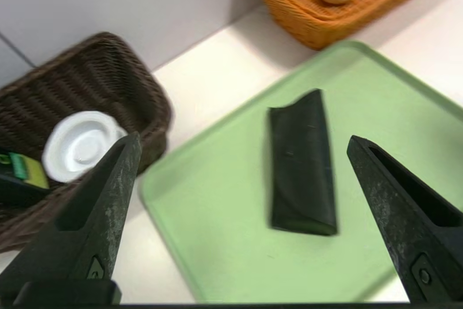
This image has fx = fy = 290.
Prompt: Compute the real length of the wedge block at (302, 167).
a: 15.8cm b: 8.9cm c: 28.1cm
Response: a

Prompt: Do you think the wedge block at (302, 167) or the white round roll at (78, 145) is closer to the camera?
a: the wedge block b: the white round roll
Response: a

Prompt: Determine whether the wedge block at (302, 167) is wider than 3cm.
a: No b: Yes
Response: b

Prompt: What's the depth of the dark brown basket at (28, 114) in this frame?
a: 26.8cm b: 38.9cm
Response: b

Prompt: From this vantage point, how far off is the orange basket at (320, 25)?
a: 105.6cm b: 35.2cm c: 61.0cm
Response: b

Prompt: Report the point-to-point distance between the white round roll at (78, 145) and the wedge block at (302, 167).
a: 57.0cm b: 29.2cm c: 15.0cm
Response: b

